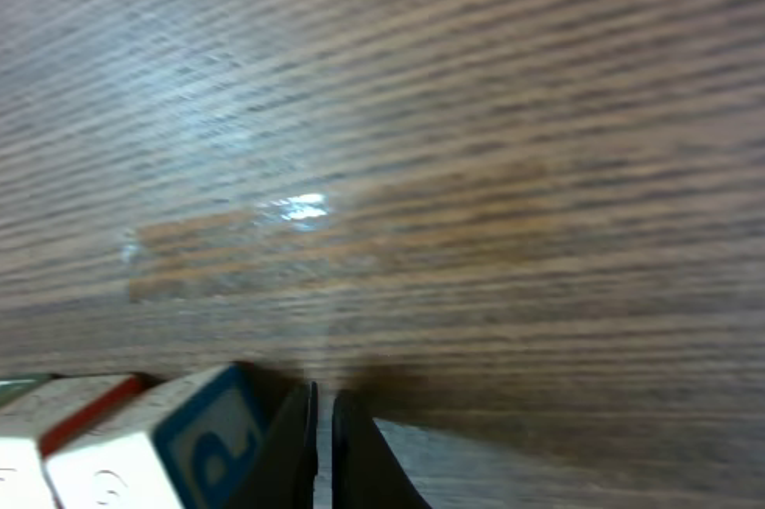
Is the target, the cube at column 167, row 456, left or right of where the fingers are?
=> Going by the photo, left.
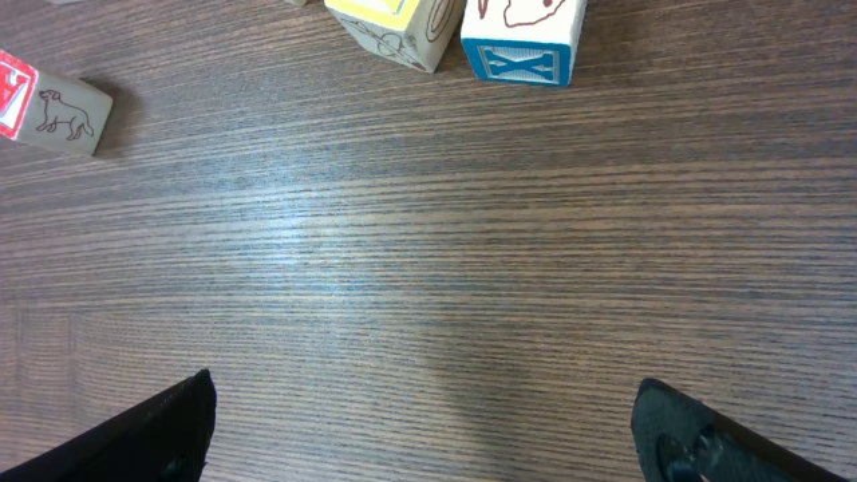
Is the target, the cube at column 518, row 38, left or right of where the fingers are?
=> Going by the photo, right.
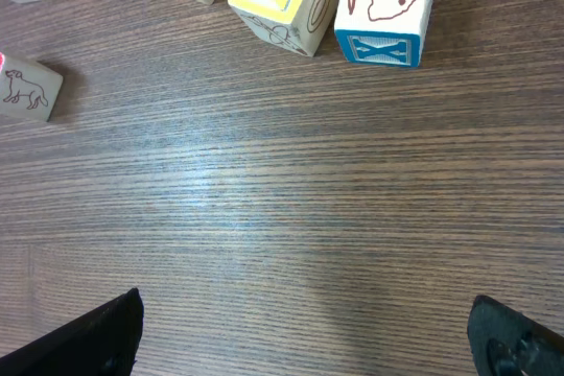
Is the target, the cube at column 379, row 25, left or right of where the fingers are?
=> Going by the photo, right.
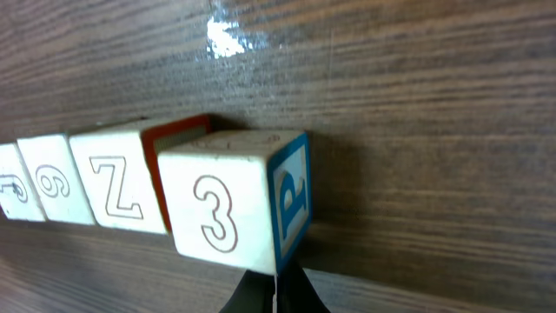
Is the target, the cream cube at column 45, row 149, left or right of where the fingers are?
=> Going by the photo, left.
